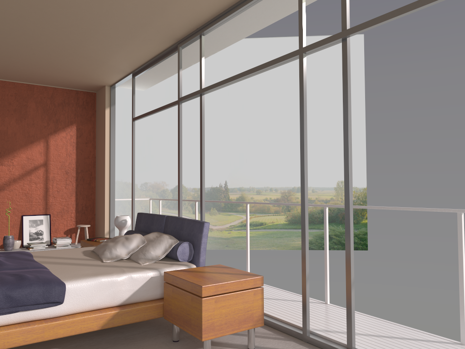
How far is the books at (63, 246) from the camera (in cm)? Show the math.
Endpoints: (53, 245), (71, 245)
True size ≈ 31.0 cm
Size in the image = 71 − 53 = 18 px
Focal length ≈ 400 px
Depth = focal length × true size ÷ size in the image = 400 × 31.0 ÷ 18 = 688.9 cm
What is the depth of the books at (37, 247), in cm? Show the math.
Endpoints: (24, 247), (47, 246)
True size ≈ 39.1 cm
Size in the image = √((47 − 24)² + (247 − 246)²) = 23 px
Depth = focal length × true size ÷ size in the image = 400 × 39.1 ÷ 23 = 680.0 cm
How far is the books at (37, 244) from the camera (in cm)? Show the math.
Endpoints: (26, 243), (46, 242)
True size ≈ 33.6 cm
Size in the image = √((46 − 26)² + (243 − 242)²) = 20 px
Depth = focal length × true size ÷ size in the image = 400 × 33.6 ÷ 20 = 672.0 cm
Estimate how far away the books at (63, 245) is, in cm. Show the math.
Endpoints: (53, 245), (70, 244)
True size ≈ 29.6 cm
Size in the image = √((70 − 53)² + (245 − 244)²) = 17 px
Depth = focal length × true size ÷ size in the image = 400 × 29.6 ÷ 17 = 696.5 cm
